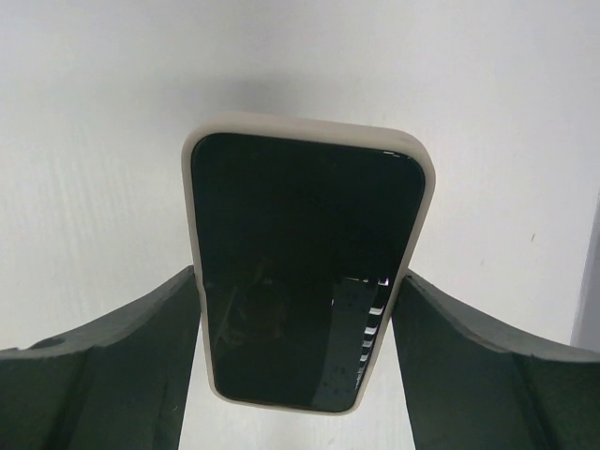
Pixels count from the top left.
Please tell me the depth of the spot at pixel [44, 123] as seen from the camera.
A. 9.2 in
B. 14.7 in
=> A
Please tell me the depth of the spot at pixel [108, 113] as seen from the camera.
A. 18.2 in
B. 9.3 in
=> B
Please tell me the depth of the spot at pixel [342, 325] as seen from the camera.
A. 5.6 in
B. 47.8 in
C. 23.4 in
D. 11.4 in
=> A
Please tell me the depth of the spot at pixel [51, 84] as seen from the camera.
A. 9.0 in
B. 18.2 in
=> A
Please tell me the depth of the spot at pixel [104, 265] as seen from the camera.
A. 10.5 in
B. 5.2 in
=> A
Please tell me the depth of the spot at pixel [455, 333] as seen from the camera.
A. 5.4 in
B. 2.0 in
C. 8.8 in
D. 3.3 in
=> D
